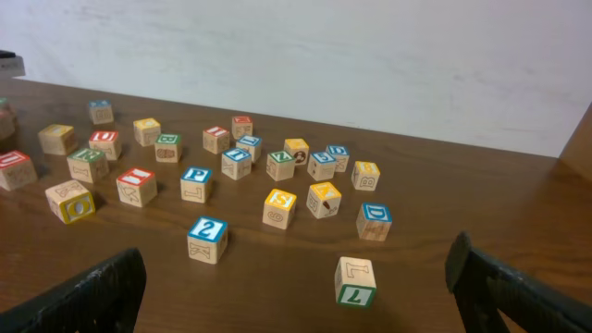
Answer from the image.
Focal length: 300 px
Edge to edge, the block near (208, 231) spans 39 mm.
